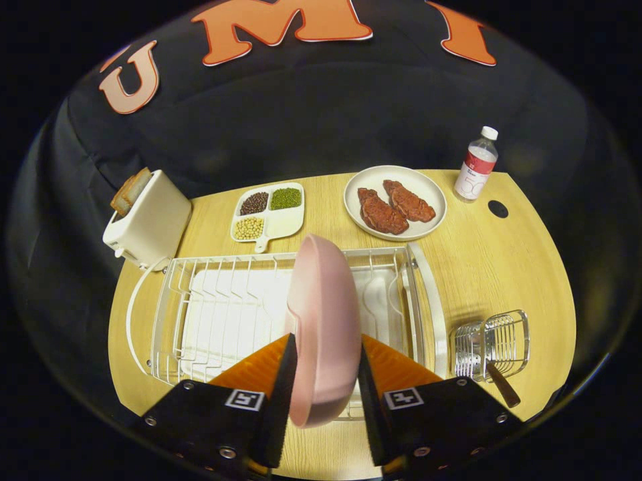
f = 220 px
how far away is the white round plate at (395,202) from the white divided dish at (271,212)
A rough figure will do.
24 centimeters.
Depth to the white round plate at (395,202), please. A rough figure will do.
38 centimeters.
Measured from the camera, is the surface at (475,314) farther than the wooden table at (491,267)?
No.
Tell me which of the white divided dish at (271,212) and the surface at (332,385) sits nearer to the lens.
The surface at (332,385).
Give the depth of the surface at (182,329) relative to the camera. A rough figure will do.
30 centimeters.
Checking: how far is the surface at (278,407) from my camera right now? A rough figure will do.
6 centimeters.
